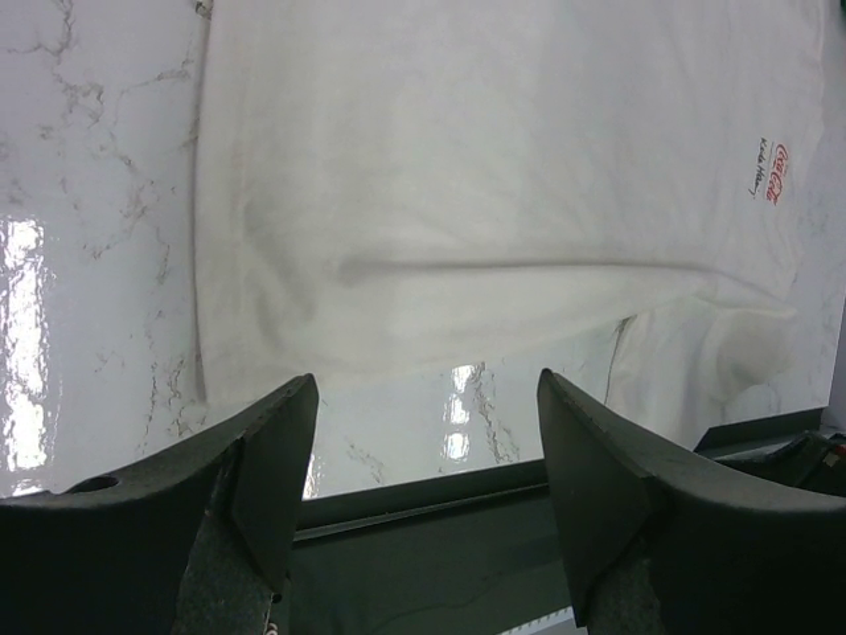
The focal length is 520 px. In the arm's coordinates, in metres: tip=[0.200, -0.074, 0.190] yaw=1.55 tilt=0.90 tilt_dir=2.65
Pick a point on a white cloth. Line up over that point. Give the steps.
White cloth: at (442, 184)
Going straight down, the gripper lands at: (272, 323)
Error right in the picture ≈ 0.116 m
Error up in the picture ≈ 0.089 m
Picture right, in the arm's axes = (cos(yaw), sin(yaw)) = (cos(1.55), sin(1.55)) = (0.021, 1.000)
Picture up, in the arm's axes = (-sin(yaw), cos(yaw)) = (-1.000, 0.021)
Move = error right × picture right + error up × picture up = 0.116 × (0.021, 1.000) + 0.089 × (-1.000, 0.021) = (-0.087, 0.118) m
Goal = tip + move = (0.200, -0.074) + (-0.087, 0.118) = (0.113, 0.044) m
Distance to move = √((-0.087)² + 0.118²) = 0.147 m
Lined up to begin with (within 0.02 m)? 0.147 ≥ 0.02, so no
